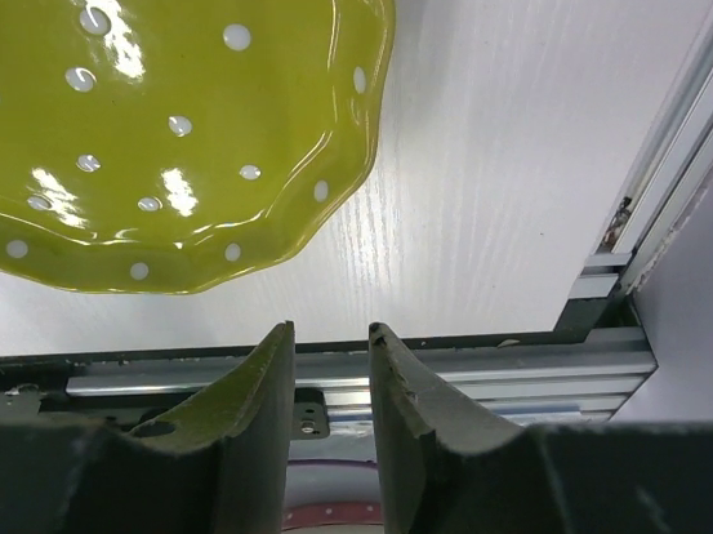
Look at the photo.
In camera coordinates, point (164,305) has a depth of twenty-six centimetres.
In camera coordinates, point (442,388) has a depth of nine centimetres.
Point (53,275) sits twenty centimetres from the camera.
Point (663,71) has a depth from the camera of seventeen centimetres.
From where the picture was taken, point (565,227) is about twenty-two centimetres away.
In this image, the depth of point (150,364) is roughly thirty-three centimetres.
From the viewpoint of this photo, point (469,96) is seventeen centimetres away.
